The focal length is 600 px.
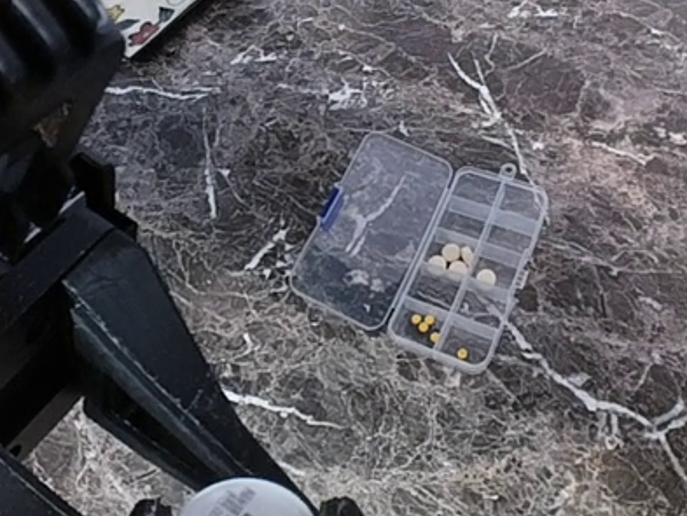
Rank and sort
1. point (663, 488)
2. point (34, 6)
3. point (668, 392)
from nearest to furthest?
point (34, 6) → point (663, 488) → point (668, 392)

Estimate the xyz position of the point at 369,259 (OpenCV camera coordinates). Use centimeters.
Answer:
(1.7, 0.1, 39.7)

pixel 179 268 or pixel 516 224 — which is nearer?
pixel 516 224

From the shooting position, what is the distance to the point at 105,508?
351 millimetres

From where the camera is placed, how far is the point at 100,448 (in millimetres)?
372

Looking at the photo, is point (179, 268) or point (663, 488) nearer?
point (663, 488)

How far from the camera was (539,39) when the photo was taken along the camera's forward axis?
455 mm

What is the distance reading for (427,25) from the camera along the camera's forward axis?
19.21 inches

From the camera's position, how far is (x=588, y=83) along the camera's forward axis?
42.7cm

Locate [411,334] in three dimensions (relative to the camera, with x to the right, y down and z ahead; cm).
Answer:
(4.2, 4.7, 36.8)

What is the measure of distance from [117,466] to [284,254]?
0.18 metres

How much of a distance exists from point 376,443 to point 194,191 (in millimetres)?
240

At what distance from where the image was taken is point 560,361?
343mm

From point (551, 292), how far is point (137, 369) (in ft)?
1.00

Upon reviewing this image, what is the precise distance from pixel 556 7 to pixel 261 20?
275 mm

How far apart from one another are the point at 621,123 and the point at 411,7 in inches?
8.34

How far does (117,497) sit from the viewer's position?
35.4 cm

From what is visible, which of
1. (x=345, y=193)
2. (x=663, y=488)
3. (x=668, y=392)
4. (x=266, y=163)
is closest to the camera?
(x=663, y=488)

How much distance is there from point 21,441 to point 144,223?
13.32 inches

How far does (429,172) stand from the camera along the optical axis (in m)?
0.42

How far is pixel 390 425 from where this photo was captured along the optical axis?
347 millimetres

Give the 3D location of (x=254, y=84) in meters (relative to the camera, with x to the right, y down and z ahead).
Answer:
(-0.075, -0.149, 0.498)

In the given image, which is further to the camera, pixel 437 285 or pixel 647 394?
pixel 437 285
